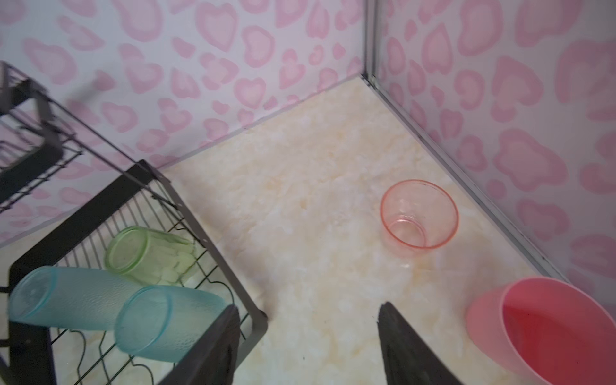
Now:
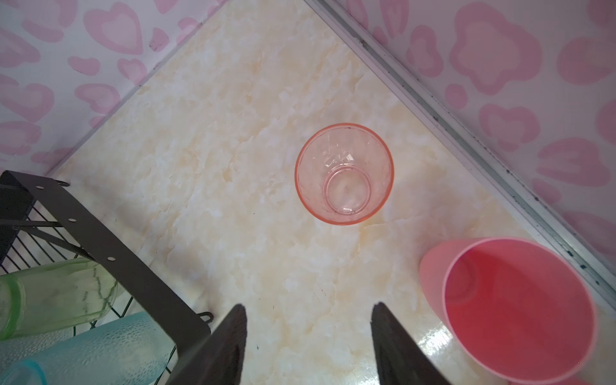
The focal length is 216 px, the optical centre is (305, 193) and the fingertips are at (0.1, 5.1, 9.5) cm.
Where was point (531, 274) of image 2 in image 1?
[572, 323]
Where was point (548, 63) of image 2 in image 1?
[572, 175]
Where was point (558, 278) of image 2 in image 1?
[595, 320]
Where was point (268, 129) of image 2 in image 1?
[343, 178]
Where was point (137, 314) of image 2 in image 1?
[212, 293]
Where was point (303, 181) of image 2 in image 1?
[382, 214]
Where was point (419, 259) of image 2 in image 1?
[466, 308]
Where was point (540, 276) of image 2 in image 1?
[580, 322]
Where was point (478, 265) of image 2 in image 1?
[521, 324]
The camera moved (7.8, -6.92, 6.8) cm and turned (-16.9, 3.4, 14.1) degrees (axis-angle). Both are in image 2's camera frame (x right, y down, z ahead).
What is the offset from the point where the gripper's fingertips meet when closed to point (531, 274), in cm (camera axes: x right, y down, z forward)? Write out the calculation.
Same point in image 1: (572, 323)
Lens distortion: small
With the camera's turn undone = (572, 323) rotated by (16.9, -3.4, -14.1) degrees = (536, 187)
Disparity in y = 187 - 274 = -87 px
Pixels from centre = 187 - 193 = -6 px
Depth = (focal length * move down - pixels from centre * move ahead) / disparity = (216 * (-6.92) - (-6) * 6.8) / (-87) = (-1494.72 - (-40.8)) / (-87) = -1453.92 / (-87) = 16.7 cm
Right of the camera: about 17.6 cm
Down from the camera: about 5.9 cm
Offset = (right, down, depth) - fingertips = (17.6, 5.9, 16.7) - (0.1, 5.1, 9.5) = (17.5, 0.8, 7.2) cm
If I closed now, would that point be between the fingertips? no
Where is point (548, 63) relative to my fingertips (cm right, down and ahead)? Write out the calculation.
Same point in image 1: (572, 175)
Lens distortion: small, but non-square pixels can throw off triangulation
Estimated depth: about 18.1 cm
Right of the camera: about 20.4 cm
Down from the camera: about -10.2 cm
Offset = (right, down, depth) - fingertips = (20.4, -10.2, 18.1) - (0.1, 5.1, 9.5) = (20.3, -15.3, 8.6) cm
If I closed now, would that point be between the fingertips? no
